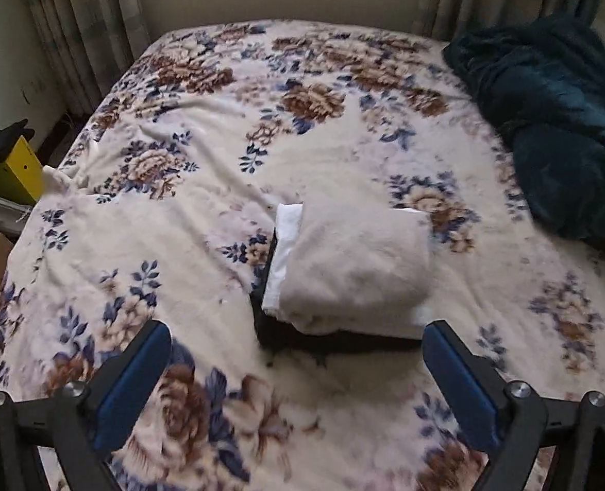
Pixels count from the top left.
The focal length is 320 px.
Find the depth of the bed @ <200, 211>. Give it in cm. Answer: 52.9 centimeters.
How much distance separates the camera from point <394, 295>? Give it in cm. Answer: 33.3 centimeters.
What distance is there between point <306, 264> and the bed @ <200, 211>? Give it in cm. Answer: 27.0 centimeters.
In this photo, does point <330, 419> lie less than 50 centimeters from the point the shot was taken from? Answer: Yes.
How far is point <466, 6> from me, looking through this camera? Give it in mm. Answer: 1064 millimeters.
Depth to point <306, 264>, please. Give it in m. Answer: 0.348 meters.
